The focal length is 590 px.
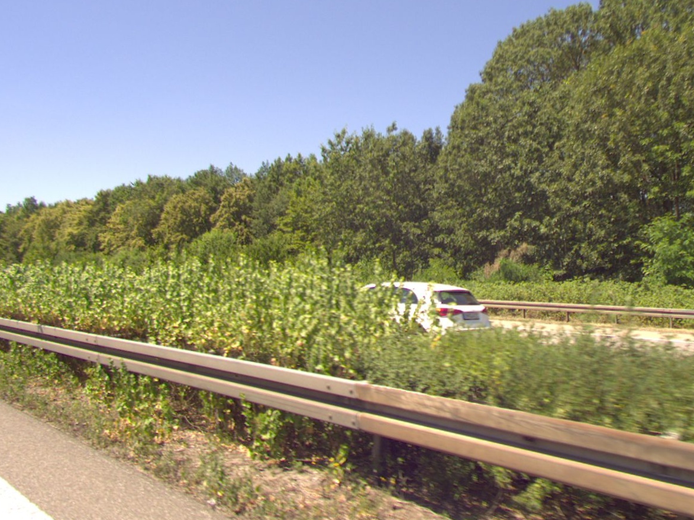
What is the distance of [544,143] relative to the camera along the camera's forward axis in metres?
34.6

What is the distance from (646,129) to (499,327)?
29.1 meters

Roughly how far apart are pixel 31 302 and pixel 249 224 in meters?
63.8

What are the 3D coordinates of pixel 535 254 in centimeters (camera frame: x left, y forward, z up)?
(-1101, 3353, 30)

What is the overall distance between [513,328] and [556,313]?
5.04m

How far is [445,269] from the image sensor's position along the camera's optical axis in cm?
3799

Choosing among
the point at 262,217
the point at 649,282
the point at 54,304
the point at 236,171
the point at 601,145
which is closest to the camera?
the point at 54,304

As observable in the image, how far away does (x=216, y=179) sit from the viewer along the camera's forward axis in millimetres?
79417

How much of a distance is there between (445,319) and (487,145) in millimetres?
34857

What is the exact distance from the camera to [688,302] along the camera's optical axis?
21.6 meters

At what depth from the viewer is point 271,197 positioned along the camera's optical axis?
71141 millimetres

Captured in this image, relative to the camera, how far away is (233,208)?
72.0m

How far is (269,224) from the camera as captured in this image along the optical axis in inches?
2588

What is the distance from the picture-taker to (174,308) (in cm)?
628

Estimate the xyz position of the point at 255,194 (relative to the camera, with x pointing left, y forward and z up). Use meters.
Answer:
(10.27, 69.16, 7.40)

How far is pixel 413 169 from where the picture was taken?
44104 millimetres

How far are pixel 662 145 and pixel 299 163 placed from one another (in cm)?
4676

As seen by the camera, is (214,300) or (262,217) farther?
(262,217)

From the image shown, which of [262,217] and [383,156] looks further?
[262,217]

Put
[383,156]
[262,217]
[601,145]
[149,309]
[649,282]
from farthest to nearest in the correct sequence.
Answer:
[262,217], [383,156], [601,145], [649,282], [149,309]

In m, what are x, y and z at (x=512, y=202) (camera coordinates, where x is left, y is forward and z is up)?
(-10.28, 35.67, 3.44)

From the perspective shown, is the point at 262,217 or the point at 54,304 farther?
the point at 262,217

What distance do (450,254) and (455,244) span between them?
4.77ft
